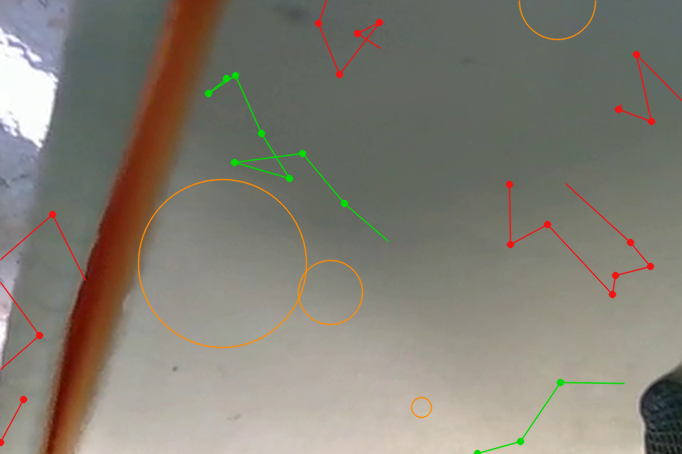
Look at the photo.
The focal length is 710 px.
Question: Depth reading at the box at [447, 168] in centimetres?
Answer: 8.4 centimeters.

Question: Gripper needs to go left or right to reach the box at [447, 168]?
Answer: Right.

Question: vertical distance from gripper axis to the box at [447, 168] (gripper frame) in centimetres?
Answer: Up 3.2 centimeters.

